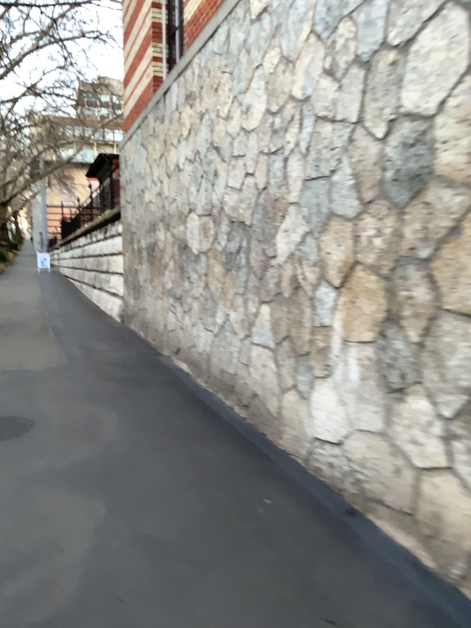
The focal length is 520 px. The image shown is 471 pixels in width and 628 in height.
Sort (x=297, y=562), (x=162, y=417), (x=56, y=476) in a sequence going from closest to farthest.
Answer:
(x=297, y=562)
(x=56, y=476)
(x=162, y=417)

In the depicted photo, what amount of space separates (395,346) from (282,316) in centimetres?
133

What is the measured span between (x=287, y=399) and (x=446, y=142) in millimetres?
2224

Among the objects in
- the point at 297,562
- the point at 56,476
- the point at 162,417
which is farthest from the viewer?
the point at 162,417

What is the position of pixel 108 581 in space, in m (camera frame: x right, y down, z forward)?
(-0.59, 1.28, 2.42)

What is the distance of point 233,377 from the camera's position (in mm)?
4953

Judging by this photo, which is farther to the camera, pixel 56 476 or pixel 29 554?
pixel 56 476

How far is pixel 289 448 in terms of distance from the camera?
12.8ft

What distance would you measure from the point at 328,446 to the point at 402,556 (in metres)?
0.90

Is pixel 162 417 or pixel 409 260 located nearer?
pixel 409 260

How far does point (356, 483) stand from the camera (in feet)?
10.0

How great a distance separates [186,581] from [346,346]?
1557 millimetres

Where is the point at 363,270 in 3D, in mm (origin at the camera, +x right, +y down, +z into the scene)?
(727, -211, 2930)

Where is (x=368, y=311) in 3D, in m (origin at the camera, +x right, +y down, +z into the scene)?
(0.75, 0.02, 2.91)

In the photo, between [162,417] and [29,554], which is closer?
[29,554]

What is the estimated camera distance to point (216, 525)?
2891mm

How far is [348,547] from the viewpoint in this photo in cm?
265

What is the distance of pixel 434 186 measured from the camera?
238 centimetres

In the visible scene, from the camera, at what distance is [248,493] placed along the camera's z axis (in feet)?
10.7

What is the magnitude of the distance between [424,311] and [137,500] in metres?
2.04

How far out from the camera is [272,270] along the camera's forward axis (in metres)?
3.99

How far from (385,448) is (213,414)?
2298mm

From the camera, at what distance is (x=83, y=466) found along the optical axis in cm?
372
